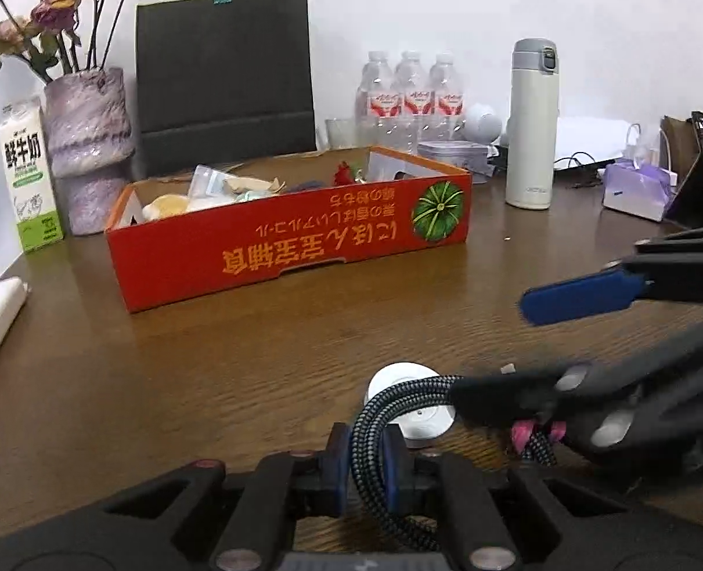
(1) Tell me how far into the scene the spot at pixel (334,546) sits, measured from the camera. In millimetres, please. Answer in a sentence.
Solution: It's about 141 mm away.
(2) Roughly how far is the spot at pixel (649,38) from the spot at pixel (334,546) in the actual scene, in millimetres? Answer in a sentence.
Solution: It's about 1349 mm.
(3) The spot at pixel (701,420) — depth, in millimetres? Tell me briefly.
Solution: 73 mm from the camera.
(4) Tell me how far into the scene the spot at pixel (53,369) sits, measured from the camera. In millimetres, please. Tell me briefly.
Solution: 252 mm or so.
